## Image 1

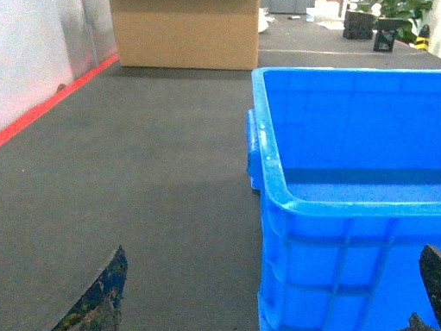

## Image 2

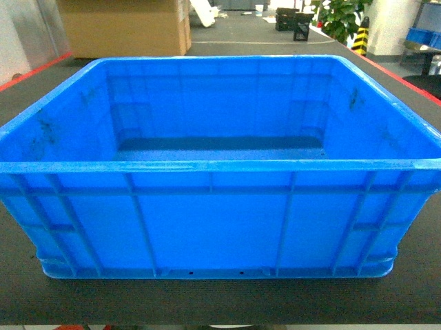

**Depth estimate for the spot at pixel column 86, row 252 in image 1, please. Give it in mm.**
419 millimeters

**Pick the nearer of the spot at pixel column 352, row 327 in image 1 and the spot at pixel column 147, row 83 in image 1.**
the spot at pixel column 352, row 327 in image 1

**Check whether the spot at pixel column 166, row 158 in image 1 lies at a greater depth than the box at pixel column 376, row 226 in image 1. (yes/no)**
yes

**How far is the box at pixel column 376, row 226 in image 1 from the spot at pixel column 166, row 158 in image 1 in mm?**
462 millimeters

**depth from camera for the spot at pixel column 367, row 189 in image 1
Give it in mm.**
506 millimeters

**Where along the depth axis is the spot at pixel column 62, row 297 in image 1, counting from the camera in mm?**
81 millimeters

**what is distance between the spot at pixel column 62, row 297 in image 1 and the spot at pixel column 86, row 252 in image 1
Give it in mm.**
367 millimeters

